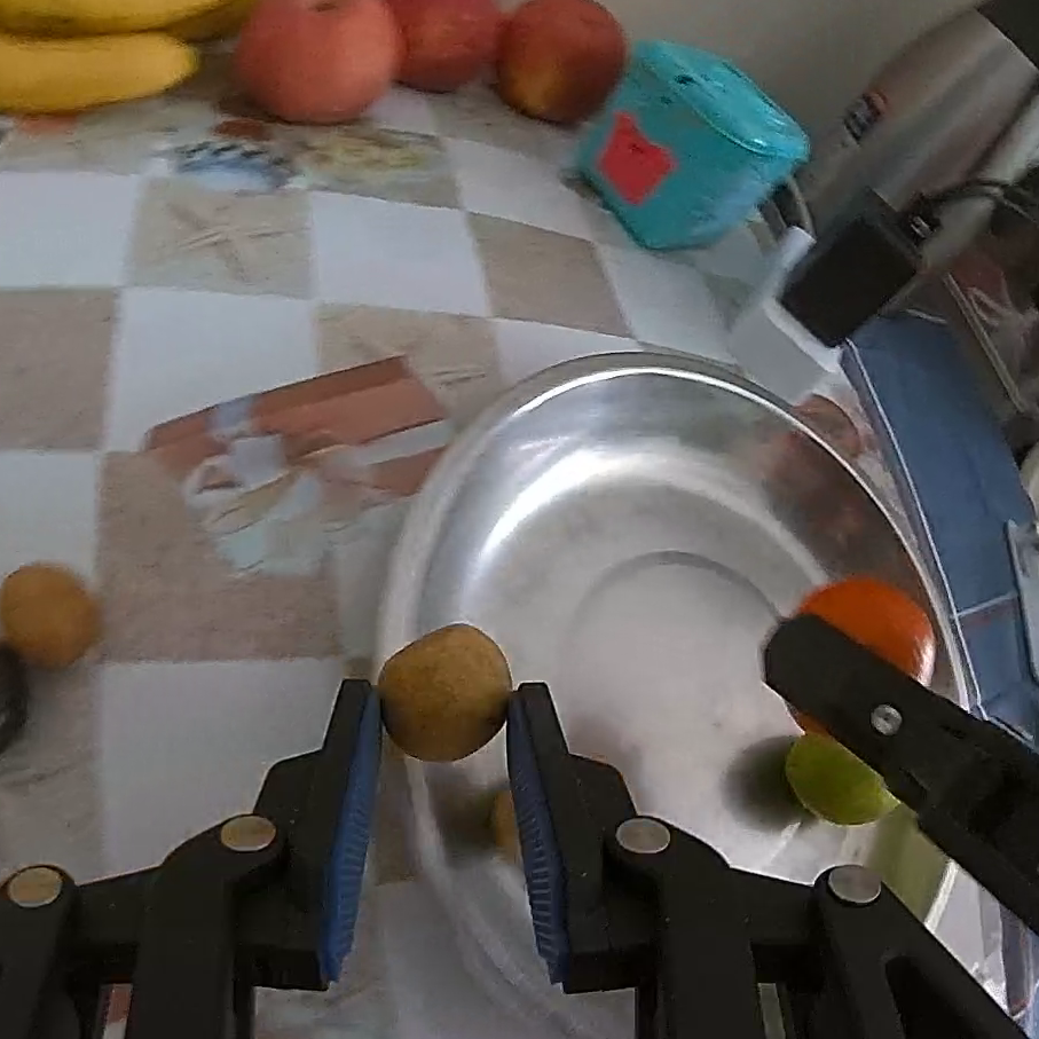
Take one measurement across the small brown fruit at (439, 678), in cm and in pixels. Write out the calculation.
Physical span ~ 2.3 cm
Edges: (422, 637), (472, 753)
Span in the image = sqrt((472 - 422)**2 + (753 - 637)**2) = 126 px
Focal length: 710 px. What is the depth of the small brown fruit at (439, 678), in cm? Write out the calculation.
Depth = focal length * physical span / span in the image = 710 * 2.3 / 126 = 13.0 cm
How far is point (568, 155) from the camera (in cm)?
34.0
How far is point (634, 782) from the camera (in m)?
0.20
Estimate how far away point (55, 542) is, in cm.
17.3
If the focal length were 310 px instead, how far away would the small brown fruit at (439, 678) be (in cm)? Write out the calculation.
Depth = focal length * physical span / span in the image = 310 * 2.3 / 126 = 5.7 cm
